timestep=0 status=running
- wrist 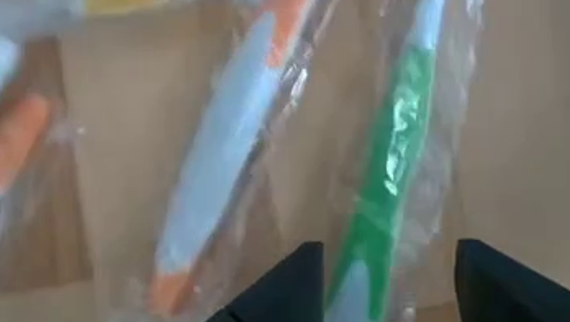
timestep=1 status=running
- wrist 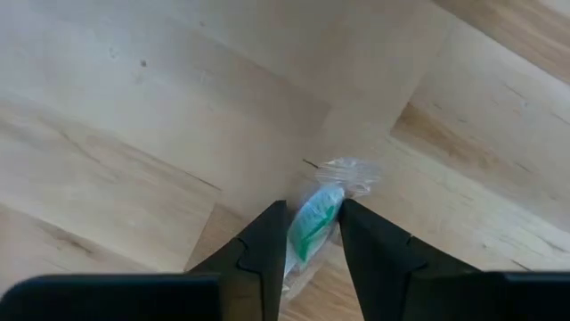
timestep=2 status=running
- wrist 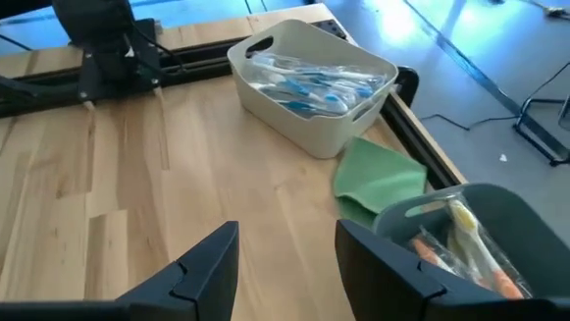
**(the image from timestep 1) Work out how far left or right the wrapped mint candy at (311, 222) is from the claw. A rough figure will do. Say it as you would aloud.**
left: three millimetres

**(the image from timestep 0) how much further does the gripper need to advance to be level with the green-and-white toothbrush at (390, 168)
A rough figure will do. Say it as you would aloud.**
sixteen millimetres

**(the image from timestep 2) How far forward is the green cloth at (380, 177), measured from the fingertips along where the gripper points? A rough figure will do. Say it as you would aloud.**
two hundred fifty-three millimetres

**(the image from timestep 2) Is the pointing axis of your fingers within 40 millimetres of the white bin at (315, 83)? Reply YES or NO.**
NO

